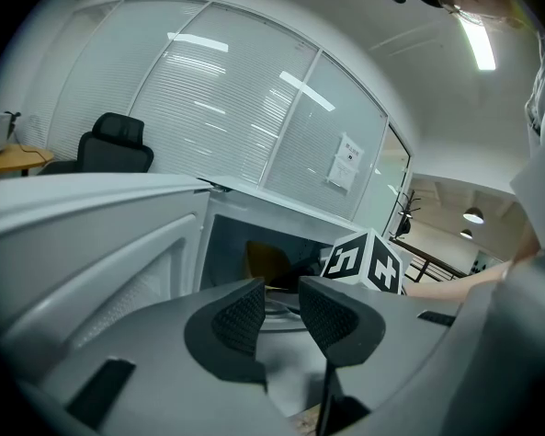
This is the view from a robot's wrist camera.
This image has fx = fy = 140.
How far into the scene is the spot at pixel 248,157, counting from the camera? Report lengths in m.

0.878 m

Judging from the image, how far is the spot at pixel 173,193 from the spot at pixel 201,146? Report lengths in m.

0.911 m

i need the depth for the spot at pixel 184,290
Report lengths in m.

0.134 m

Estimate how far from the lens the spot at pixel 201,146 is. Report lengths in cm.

76.8 cm

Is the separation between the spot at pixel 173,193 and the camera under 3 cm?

no

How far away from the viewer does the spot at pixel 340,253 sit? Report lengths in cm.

14.3 cm

